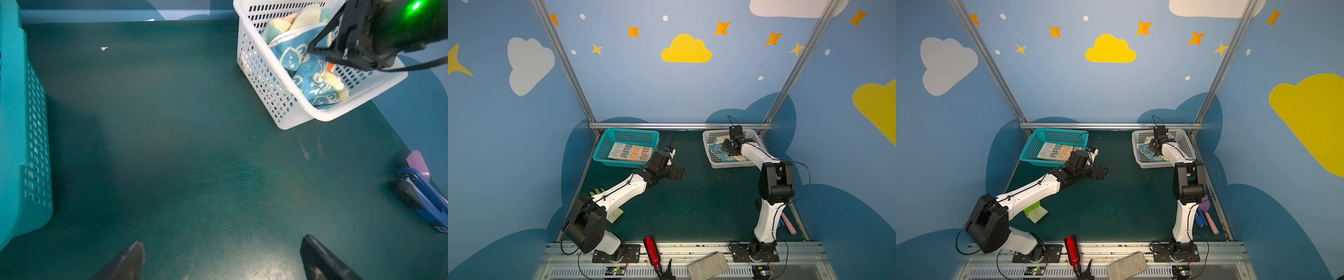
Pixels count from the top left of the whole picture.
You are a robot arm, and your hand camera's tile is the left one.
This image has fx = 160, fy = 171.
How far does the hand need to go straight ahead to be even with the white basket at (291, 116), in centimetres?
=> Roughly 21 centimetres.
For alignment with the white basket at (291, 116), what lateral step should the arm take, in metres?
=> Right: 0.13 metres.
